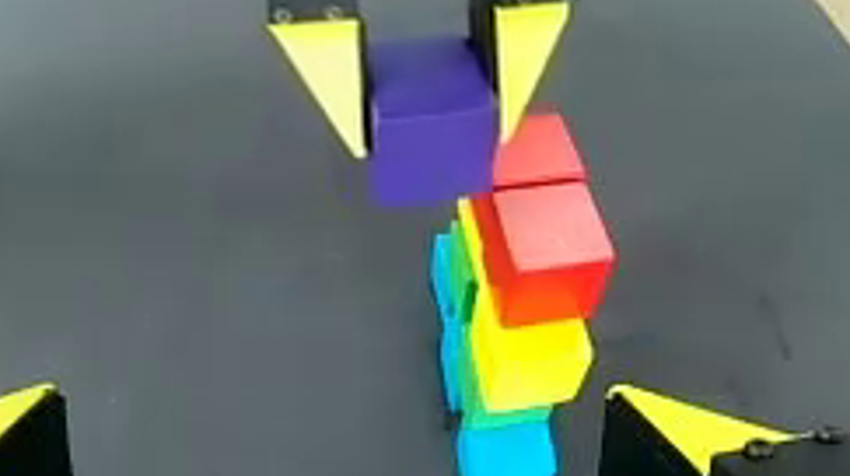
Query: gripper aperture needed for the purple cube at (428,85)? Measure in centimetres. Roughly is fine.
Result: Best guess: 3 cm.
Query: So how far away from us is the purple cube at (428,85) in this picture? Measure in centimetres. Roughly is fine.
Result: Roughly 18 cm from the viewpoint.
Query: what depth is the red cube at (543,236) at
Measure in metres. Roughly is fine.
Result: About 0.20 m from the camera.
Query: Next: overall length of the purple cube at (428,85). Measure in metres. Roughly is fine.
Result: I'd say 0.04 m.
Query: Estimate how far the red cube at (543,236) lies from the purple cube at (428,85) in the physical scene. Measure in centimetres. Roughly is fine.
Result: Somewhere around 6 cm.
